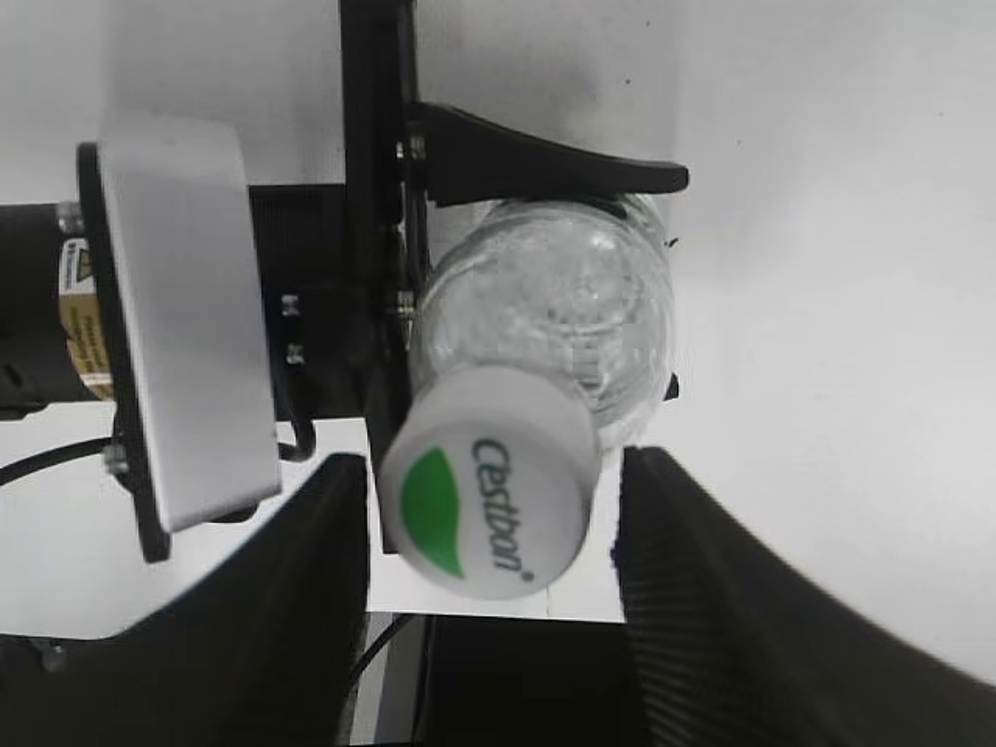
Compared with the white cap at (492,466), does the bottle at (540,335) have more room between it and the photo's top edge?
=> No
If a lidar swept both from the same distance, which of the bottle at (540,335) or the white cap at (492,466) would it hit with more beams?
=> The bottle
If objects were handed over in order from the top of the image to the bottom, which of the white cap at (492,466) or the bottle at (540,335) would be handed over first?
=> The bottle
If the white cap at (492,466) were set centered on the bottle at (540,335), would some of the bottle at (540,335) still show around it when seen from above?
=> Yes
